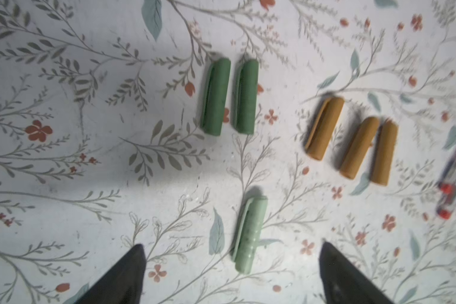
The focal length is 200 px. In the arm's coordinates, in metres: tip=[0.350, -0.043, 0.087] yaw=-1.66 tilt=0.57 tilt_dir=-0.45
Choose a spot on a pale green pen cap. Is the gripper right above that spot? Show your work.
Pale green pen cap: at (250, 234)
Spot straight below the gripper: (212, 212)
Error right in the picture: about 0.029 m
Error up in the picture: about -0.015 m
Picture right, in the arm's axes = (cos(yaw), sin(yaw)) = (cos(-1.66), sin(-1.66)) = (-0.089, -0.996)
Picture up, in the arm's axes = (-sin(yaw), cos(yaw)) = (0.996, -0.089)
Move = error right * picture right + error up * picture up = 0.029 * (-0.089, -0.996) + (-0.015) * (0.996, -0.089) = (-0.018, -0.028) m
New position = tip + move = (0.350, -0.043) + (-0.018, -0.028) = (0.332, -0.071) m
Length of the move = sqrt((-0.018)^2 + (-0.028)^2) = 0.033 m
Lined up (within 0.02 m)? 0.033 >= 0.02, so no
